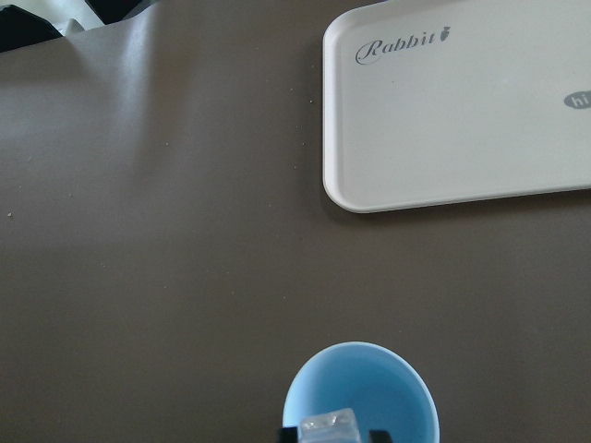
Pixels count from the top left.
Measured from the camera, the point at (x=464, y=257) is 12.0 in away.
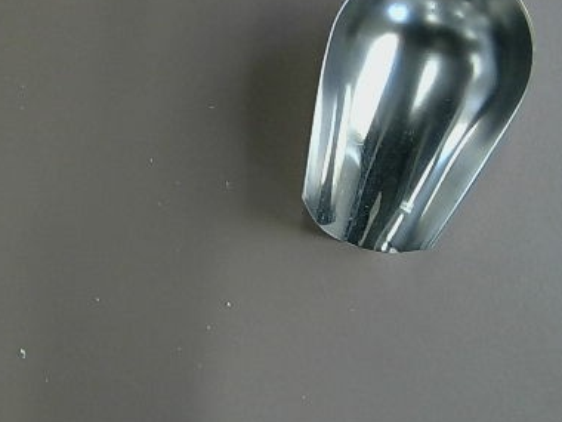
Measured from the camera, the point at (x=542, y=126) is 14.2 in away.
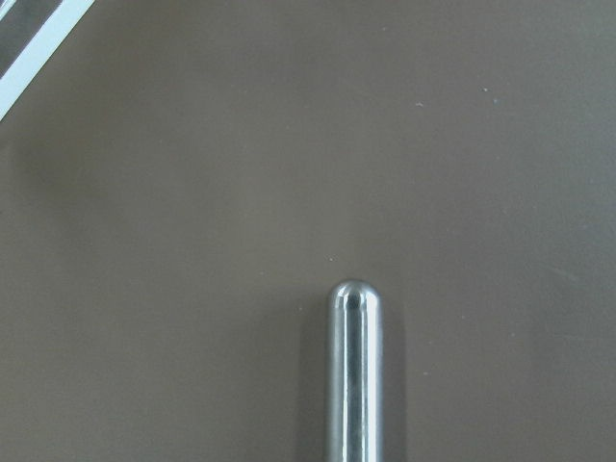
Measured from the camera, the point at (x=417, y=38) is 8.5 in away.
